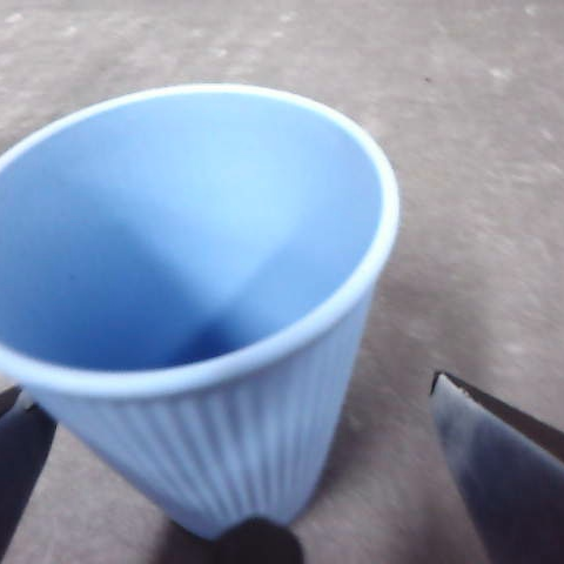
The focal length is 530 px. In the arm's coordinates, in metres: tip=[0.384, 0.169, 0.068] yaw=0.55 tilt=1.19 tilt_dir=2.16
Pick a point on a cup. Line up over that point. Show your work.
Cup: pixel (182, 341)
Going straight down, the gripper lands at: (265, 481)
Offset right in the picture ≈ -0.023 m
Offset up in the picture ≈ 0.029 m
Picture right, in the arm's axes = (cos(yaw), sin(yaw)) = (cos(0.55), sin(0.55)) = (0.853, 0.523)
Picture up, in the arm's axes = (-sin(yaw), cos(yaw)) = (-0.523, 0.853)
Move = offset right * picture right + offset up * picture up = -0.023 * (0.853, 0.523) + 0.029 * (-0.523, 0.853) = (-0.035, 0.013) m
New position = tip + move = (0.384, 0.169) + (-0.035, 0.013) = (0.349, 0.182) m
Distance to move = sqrt((-0.035)^2 + 0.013^2) = 0.037 m
Lined up already (within 0.02 m)? 0.037 >= 0.02, so no
